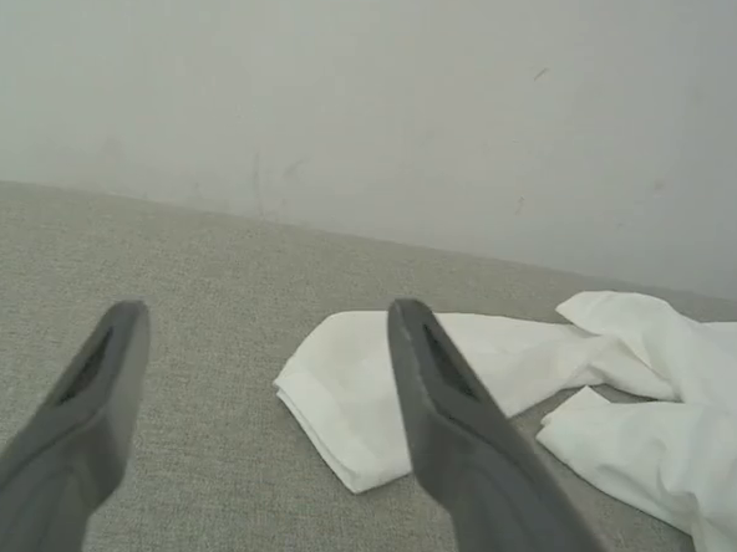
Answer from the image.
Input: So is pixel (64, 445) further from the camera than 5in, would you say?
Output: No.
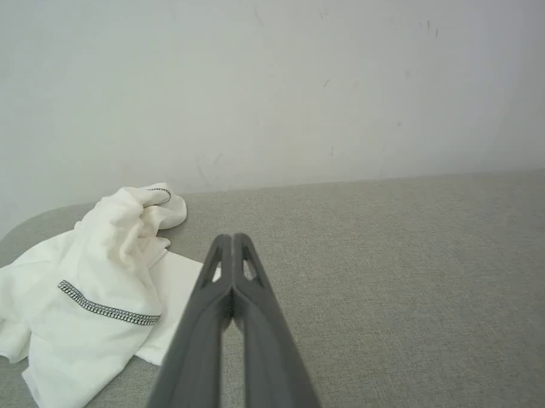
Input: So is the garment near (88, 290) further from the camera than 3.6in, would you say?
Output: Yes.
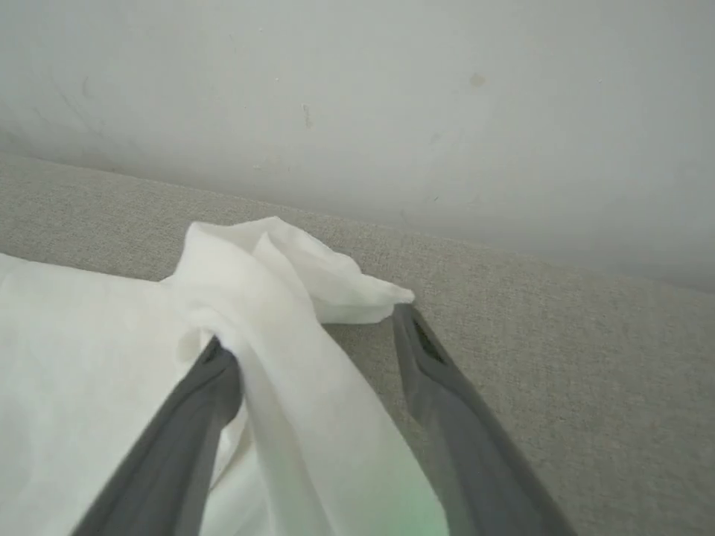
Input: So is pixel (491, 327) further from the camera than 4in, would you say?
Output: Yes.
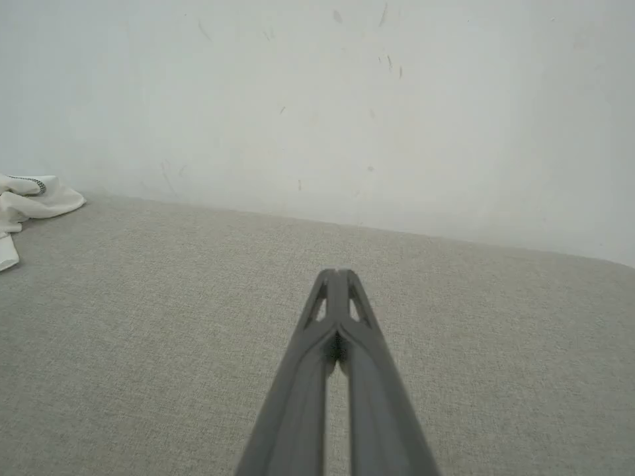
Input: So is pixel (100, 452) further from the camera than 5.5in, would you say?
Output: Yes.
